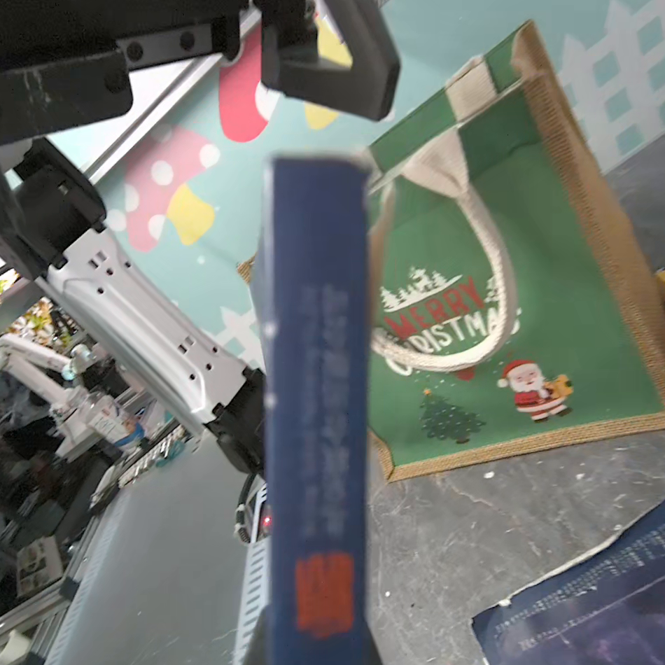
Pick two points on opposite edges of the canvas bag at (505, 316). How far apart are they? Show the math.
Physical size: about 30.6 cm
Edge pixels: (453, 78), (535, 450)
Apparent size = sqrt((535 - 453)^2 + (450 - 78)^2) = 381 px
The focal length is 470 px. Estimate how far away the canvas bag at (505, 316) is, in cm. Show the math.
Distance from the camera = focal length * physical size / apparent size = 470 * 30.6 / 381 = 37.7 cm
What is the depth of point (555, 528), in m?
0.334
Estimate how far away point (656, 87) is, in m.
0.640
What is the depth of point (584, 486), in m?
0.343
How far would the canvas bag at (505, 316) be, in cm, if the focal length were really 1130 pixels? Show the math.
Distance from the camera = focal length * physical size / apparent size = 1130 * 30.6 / 381 = 90.8 cm
